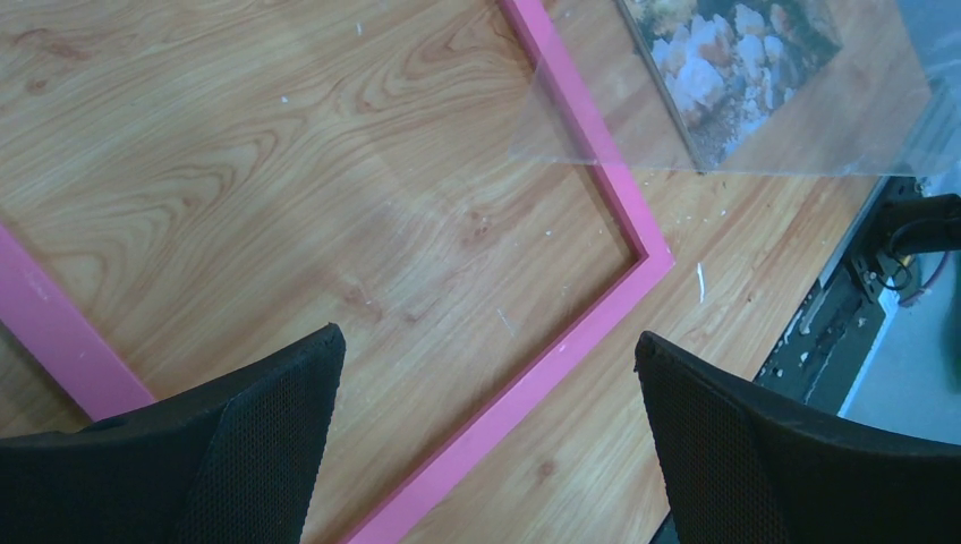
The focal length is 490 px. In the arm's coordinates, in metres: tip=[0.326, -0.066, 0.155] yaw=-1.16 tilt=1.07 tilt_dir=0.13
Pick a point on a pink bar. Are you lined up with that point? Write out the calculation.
Pink bar: at (41, 316)
Where the gripper would land if lowered vertically: (372, 335)
Offset right in the picture: about -0.141 m
Offset up in the picture: about 0.005 m
Picture right, in the arm's axes = (cos(yaw), sin(yaw)) = (cos(-1.16), sin(-1.16)) = (0.399, -0.917)
Picture up, in the arm's axes = (-sin(yaw), cos(yaw)) = (0.917, 0.399)
Move = offset right * picture right + offset up * picture up = -0.141 * (0.399, -0.917) + 0.005 * (0.917, 0.399) = (-0.052, 0.131) m
Target = tip + move = (0.326, -0.066) + (-0.052, 0.131) = (0.274, 0.065) m
Length of the move = sqrt((-0.052)^2 + 0.131^2) = 0.141 m
Lined up (within 0.02 m)? 0.141 >= 0.02, so no
